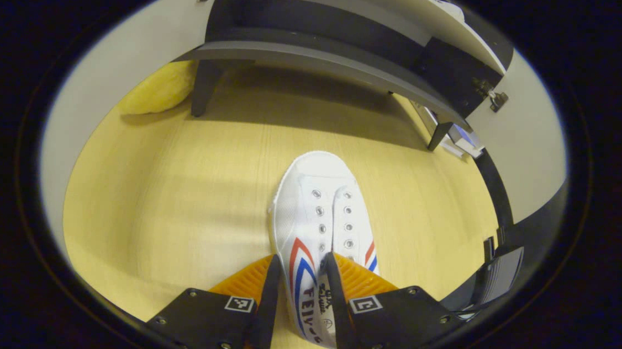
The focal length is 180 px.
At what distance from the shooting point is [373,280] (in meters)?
0.092

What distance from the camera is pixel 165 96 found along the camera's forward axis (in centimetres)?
15.9

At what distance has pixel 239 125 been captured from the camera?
8.58 inches

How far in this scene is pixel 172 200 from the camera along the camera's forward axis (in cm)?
14.2

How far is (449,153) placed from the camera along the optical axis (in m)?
0.386

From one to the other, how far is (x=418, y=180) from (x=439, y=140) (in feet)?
0.504

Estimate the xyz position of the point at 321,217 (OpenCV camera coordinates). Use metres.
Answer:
(0.009, 0.043, 0.151)

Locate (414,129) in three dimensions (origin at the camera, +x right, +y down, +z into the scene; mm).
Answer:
(255, -124, 368)

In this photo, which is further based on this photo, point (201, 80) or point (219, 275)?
point (201, 80)

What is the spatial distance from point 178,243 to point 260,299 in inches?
4.42

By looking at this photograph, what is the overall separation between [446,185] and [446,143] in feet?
0.563

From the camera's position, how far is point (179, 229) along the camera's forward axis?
0.130 m

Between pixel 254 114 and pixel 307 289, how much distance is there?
0.251 meters

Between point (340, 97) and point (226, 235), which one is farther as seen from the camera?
point (340, 97)

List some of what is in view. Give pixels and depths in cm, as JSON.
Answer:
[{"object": "white shoe", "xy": [319, 225], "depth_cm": 14.6}, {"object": "worktop", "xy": [170, 192], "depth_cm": 14.5}]

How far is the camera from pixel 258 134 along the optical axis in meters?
0.219

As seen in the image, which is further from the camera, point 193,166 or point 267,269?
point 193,166

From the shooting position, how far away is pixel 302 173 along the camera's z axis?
175mm
